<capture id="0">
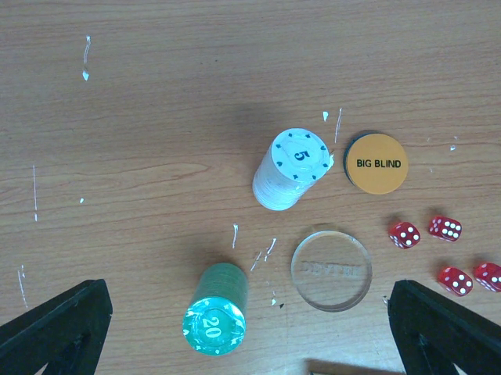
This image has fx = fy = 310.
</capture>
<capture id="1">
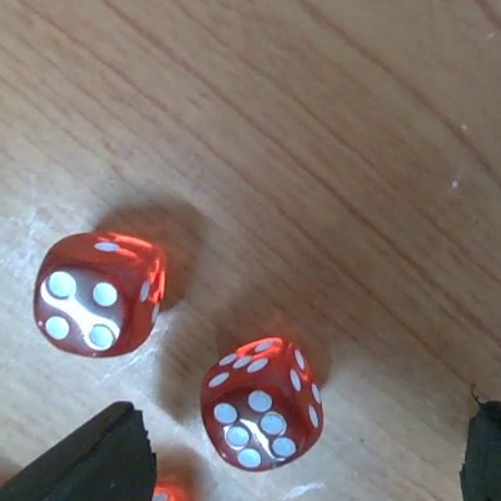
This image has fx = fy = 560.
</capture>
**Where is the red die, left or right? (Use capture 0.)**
Right.

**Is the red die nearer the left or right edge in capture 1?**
Left.

